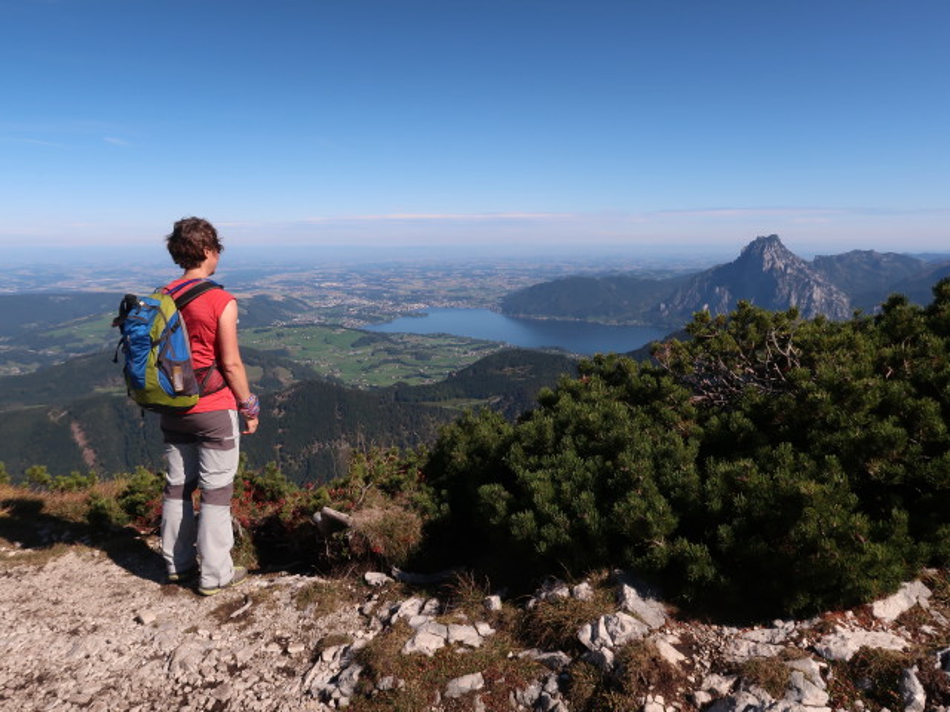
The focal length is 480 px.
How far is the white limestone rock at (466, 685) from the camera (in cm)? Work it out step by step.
Endpoints: (444, 692), (484, 679)
True span ~ 35.2 cm
Apparent span = sqrt((484 - 444)**2 + (692 - 679)**2) = 42 px
Depth = focal length * true span / apparent span = 480 * 35.2 / 42 = 402.3 cm
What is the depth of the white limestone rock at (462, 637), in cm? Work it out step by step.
Endpoints: (447, 632), (482, 638)
True span ~ 34.1 cm
Apparent span = sqrt((482 - 447)**2 + (638 - 632)**2) = 36 px
Depth = focal length * true span / apparent span = 480 * 34.1 / 36 = 454.7 cm
